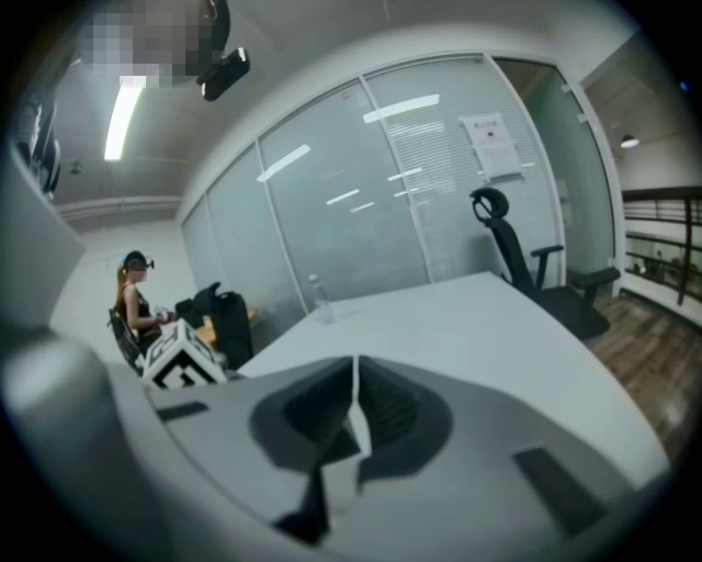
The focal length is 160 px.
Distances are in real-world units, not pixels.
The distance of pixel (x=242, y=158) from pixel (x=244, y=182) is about twenty-eight centimetres.
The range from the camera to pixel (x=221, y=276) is one hundred seventy-eight centimetres.
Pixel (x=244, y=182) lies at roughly one hundred thirty-four centimetres from the camera.
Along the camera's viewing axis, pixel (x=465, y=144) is seventy-eight centimetres out.
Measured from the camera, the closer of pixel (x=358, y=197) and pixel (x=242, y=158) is pixel (x=358, y=197).
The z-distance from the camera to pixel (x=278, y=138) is one hundred thirteen centimetres.
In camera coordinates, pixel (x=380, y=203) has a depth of one hundred five centimetres.
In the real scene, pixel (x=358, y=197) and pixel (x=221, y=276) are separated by one hundred ninety-eight centimetres, point to point.
